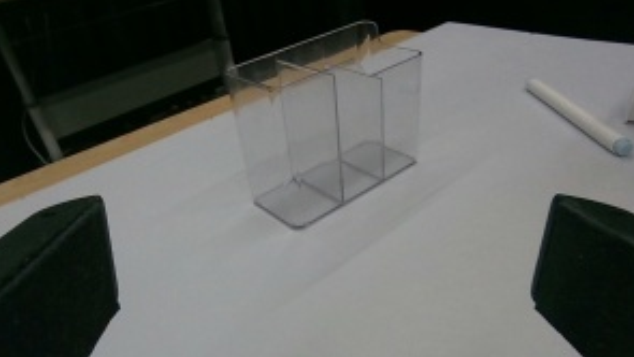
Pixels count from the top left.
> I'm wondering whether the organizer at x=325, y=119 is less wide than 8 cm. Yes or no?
no
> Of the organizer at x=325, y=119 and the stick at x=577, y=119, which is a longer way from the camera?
the stick
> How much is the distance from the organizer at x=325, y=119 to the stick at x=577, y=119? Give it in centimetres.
22.9 cm
